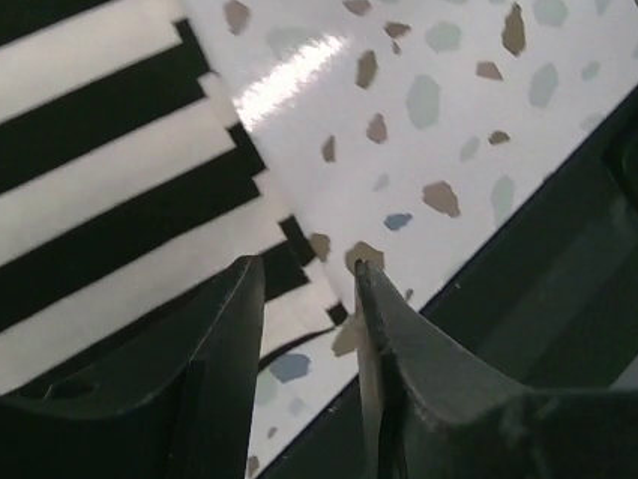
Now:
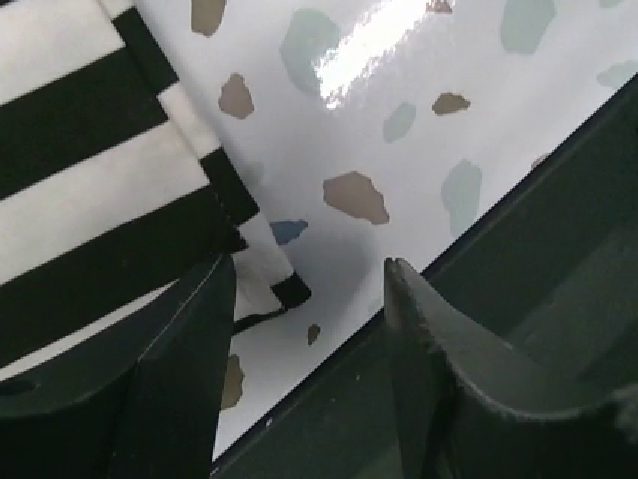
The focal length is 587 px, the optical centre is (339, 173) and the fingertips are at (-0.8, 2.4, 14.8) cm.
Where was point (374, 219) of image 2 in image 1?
[451, 214]
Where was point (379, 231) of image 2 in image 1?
[453, 222]
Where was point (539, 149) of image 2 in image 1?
[547, 169]
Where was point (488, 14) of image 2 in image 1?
[522, 82]
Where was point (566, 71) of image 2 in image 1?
[563, 119]
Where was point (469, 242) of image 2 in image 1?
[505, 230]
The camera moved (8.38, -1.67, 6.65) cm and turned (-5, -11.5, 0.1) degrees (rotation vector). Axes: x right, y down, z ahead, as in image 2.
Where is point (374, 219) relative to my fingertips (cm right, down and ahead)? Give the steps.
Match in image 1: (451, 214)
Lens distortion: small
Corrected for the turn = (451, 214) rotated by (5, 11.5, -0.1) degrees = (579, 163)
Disparity in x = 579 − 374 = 205 px
Pixels from centre = 579 − 339 = 240 px
Depth = (focal length × move right − pixels from centre × move ahead) / disparity = (587 × 8.38 − 240 × 6.65) / 205 = (4919.06 − 1596) / 205 = 3323.06 / 205 = 16.2 cm
Right of the camera = (x − centre x) × depth / focal length = (374 − 339) × 16.2 / 587 = 1.0 cm
Down from the camera = (y − centre y) × depth / focal length = (219 − 173) × 16.2 / 587 = 1.3 cm
From the fingertips = (right, down, depth) − fingertips = (1.0, 1.3, 16.2) − (-0.8, 2.4, 14.8) = (1.8, -1.1, 1.4) cm
Between the fingers? no
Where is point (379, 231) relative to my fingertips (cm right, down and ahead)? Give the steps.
Match in image 1: (453, 222)
Lens distortion: small
Corrected for the turn = (453, 222) rotated by (5, 11.5, -0.1) degrees = (581, 172)
Disparity in x = 581 − 379 = 202 px
Pixels from centre = 581 − 339 = 242 px
Depth = (focal length × move right − pixels from centre × move ahead) / disparity = (587 × 8.38 − 242 × 6.65) / 202 = (4919.06 − 1609.3) / 202 = 3309.76 / 202 = 16.4 cm
Right of the camera = (x − centre x) × depth / focal length = (379 − 339) × 16.4 / 587 = 1.1 cm
Down from the camera = (y − centre y) × depth / focal length = (231 − 173) × 16.4 / 587 = 1.6 cm
From the fingertips = (right, down, depth) − fingertips = (1.1, 1.6, 16.4) − (-0.8, 2.4, 14.8) = (1.9, -0.8, 1.6) cm
Between the fingers? no
